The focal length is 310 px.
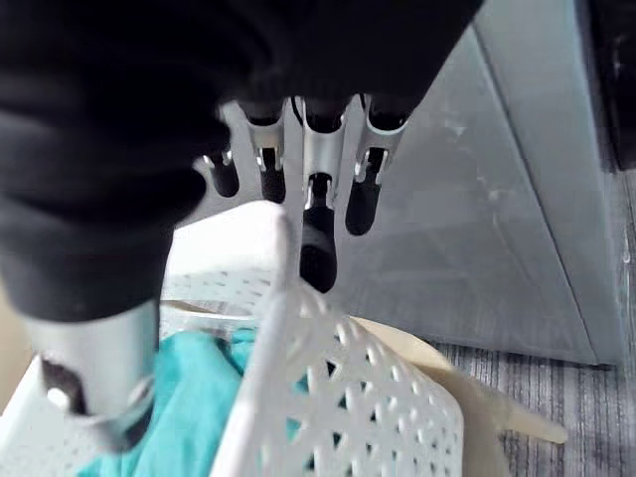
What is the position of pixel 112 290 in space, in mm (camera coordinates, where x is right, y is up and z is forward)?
(-40, -7, 63)

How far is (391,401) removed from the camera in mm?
142

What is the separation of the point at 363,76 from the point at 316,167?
0.062m

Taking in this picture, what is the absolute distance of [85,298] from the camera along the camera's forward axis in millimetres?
61

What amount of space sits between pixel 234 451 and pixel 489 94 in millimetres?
204

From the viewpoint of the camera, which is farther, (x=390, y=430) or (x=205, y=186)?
(x=390, y=430)

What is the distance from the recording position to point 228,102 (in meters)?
0.063

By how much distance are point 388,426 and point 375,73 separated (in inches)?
5.34

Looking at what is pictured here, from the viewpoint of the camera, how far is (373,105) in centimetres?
10.5

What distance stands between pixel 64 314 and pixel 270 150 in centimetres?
10.7

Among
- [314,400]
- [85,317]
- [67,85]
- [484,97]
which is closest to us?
[67,85]

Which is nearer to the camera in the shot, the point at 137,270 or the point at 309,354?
the point at 137,270

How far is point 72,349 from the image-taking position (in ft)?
0.213

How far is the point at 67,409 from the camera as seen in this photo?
0.234ft

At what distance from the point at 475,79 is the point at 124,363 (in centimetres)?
19.9

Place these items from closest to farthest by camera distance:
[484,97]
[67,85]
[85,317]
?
[67,85] → [85,317] → [484,97]

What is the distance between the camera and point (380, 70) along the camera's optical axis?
0.073 metres

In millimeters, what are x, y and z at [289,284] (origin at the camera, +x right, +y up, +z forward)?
(-9, -12, 129)

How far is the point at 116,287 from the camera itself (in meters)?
0.063

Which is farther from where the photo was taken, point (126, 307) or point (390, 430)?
point (390, 430)

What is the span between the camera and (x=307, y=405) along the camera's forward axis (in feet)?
0.379

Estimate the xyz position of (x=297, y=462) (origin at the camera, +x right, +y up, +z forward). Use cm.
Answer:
(-0.5, -7.0, 10.7)
